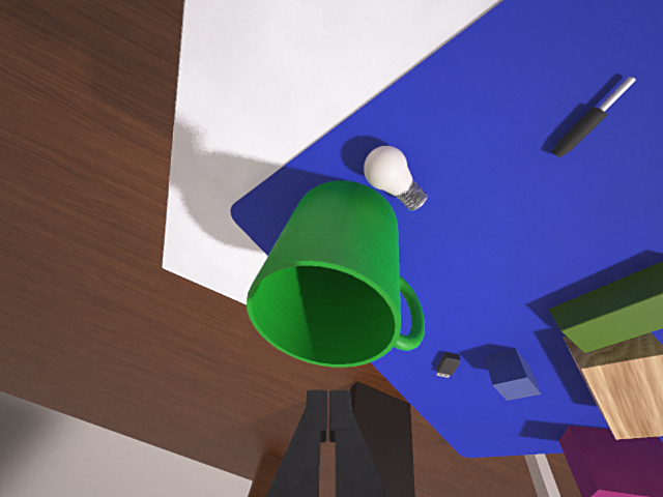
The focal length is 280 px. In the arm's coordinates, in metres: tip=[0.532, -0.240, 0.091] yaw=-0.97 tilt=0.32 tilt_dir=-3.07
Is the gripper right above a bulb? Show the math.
Bulb: at (394, 176)
Where the gripper would land: (359, 225)
Offset right in the image ~ 0.020 m
Offset up in the image ~ 0.054 m
Image right, in the arm's axes = (cos(yaw), sin(yaw)) = (cos(-0.97), sin(-0.97)) = (0.565, -0.825)
Image up, in the arm's axes = (-sin(yaw), cos(yaw)) = (0.825, 0.565)
Move = offset right * image right + offset up * image up = 0.020 * (0.565, -0.825) + 0.054 * (0.825, 0.565) = (0.056, 0.014) m
Target = tip + move = (0.532, -0.240) + (0.056, 0.014) = (0.588, -0.226) m
Distance to move = sqrt(0.056**2 + 0.014**2) = 0.058 m
Lined up (within 0.02 m)? 0.058 >= 0.02, so no
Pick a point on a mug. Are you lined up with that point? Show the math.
Mug: at (330, 298)
Where the gripper would land: (359, 225)
Offset right in the image ~ -0.016 m
Offset up in the image ~ -0.051 m
Image right, in the arm's axes = (cos(yaw), sin(yaw)) = (cos(-0.97), sin(-0.97)) = (0.565, -0.825)
Image up, in the arm's axes = (-sin(yaw), cos(yaw)) = (0.825, 0.565)
Move = offset right * image right + offset up * image up = -0.016 * (0.565, -0.825) + (-0.051) * (0.825, 0.565) = (-0.051, -0.016) m
Target = tip + move = (0.532, -0.240) + (-0.051, -0.016) = (0.481, -0.256) m
Distance to move = sqrt((-0.051)**2 + (-0.016)**2) = 0.053 m
Lined up (within 0.02 m)? 0.053 >= 0.02, so no
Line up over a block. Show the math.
Block: at (614, 311)
Where the gripper would land: (359, 225)
Offset right in the image ~ 0.202 m
Offset up in the image ~ -0.040 m
Image right, in the arm's axes = (cos(yaw), sin(yaw)) = (cos(-0.97), sin(-0.97)) = (0.565, -0.825)
Image up, in the arm's axes = (-sin(yaw), cos(yaw)) = (0.825, 0.565)
Move = offset right * image right + offset up * image up = 0.202 * (0.565, -0.825) + (-0.040) * (0.825, 0.565) = (0.081, -0.189) m
Target = tip + move = (0.532, -0.240) + (0.081, -0.189) = (0.613, -0.429) m
Distance to move = sqrt(0.081**2 + (-0.189)**2) = 0.206 m
Lined up already (within 0.02 m)? 0.206 >= 0.02, so no
